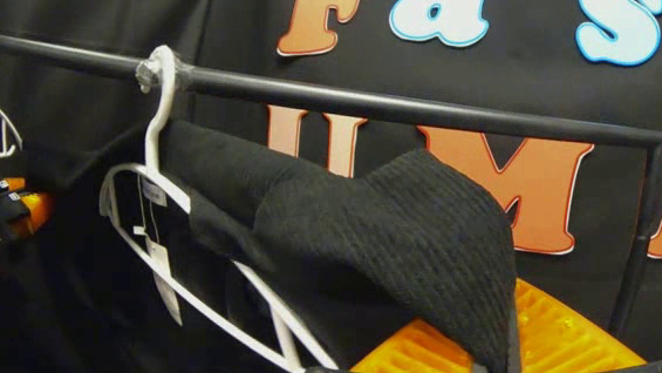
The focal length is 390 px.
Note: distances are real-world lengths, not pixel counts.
[request] How far is the spot at pixel (458, 361) from the spot at pixel (493, 180)?
[reply] 70.7 cm
[request] Are the camera and the spot at pixel (633, 96) separated by more than 120 cm?
[reply] no
[request] Estimate the distance that separates the spot at pixel (336, 1) and the spot at pixel (530, 203).
[reply] 73.2 cm
[request] How much distance separates the camera from the spot at pixel (493, 180)?
[reply] 72.8 cm
